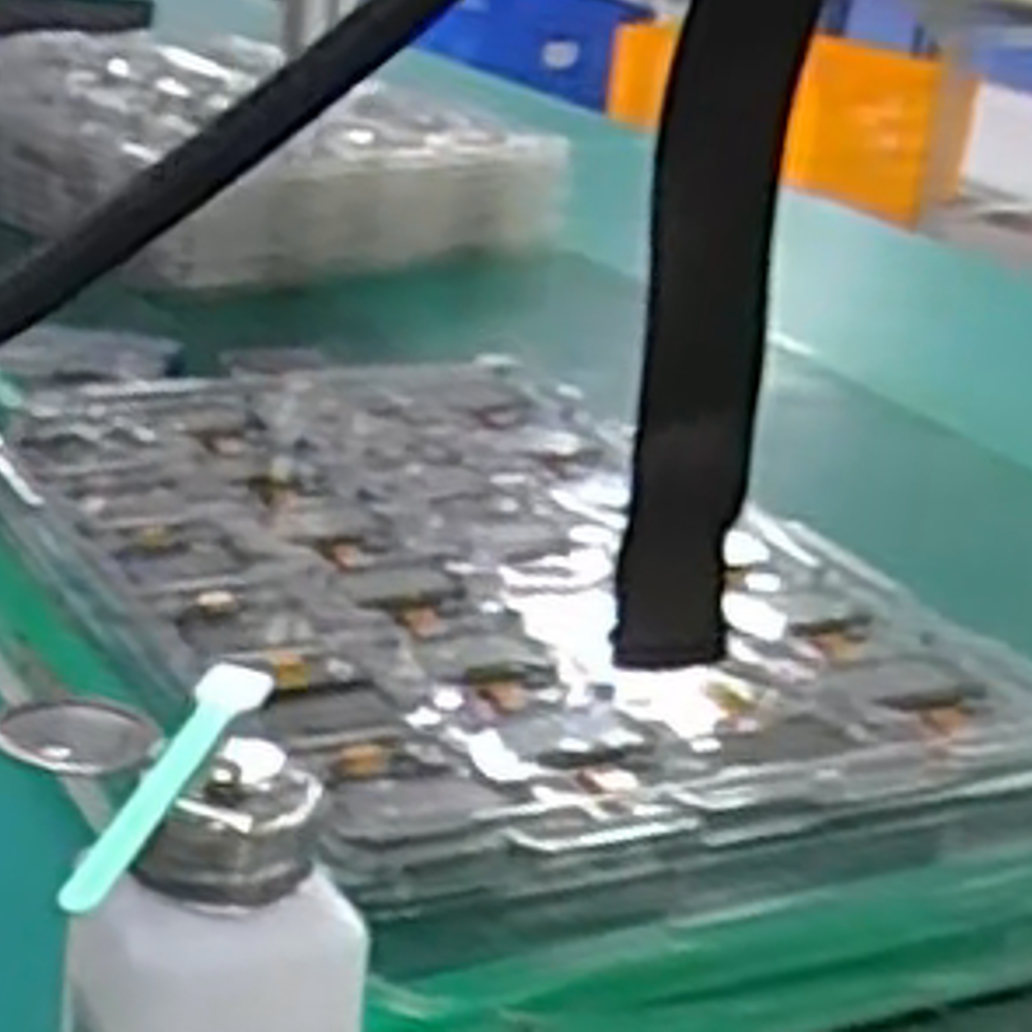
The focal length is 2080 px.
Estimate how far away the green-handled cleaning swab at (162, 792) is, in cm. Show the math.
Edge pixels: (251, 668), (59, 908)
Real size ≈ 6.3 cm
Size in the image = √((251 − 59)² + (908 − 668)²) = 307 px
Distance from the camera = focal length × real size / size in the image = 2080 × 6.3 / 307 = 42.7 cm
